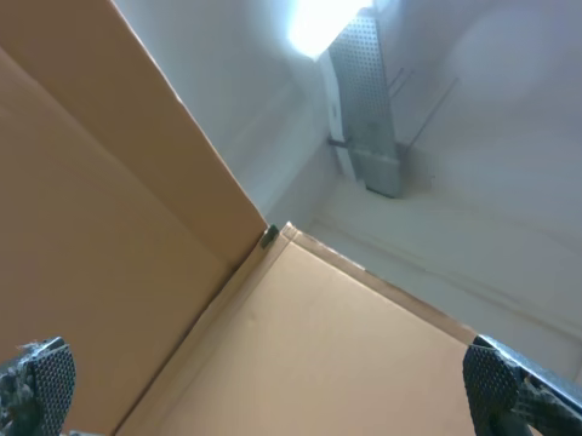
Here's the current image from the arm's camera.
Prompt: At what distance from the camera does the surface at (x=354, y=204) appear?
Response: 317.5 centimetres

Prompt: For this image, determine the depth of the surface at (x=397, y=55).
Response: 272.6 centimetres

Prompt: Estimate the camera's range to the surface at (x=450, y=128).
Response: 272.5 centimetres

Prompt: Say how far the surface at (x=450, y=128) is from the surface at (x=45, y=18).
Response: 268.3 centimetres

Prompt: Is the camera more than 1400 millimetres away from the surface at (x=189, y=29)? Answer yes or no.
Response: yes

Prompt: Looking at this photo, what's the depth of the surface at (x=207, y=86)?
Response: 231.9 centimetres

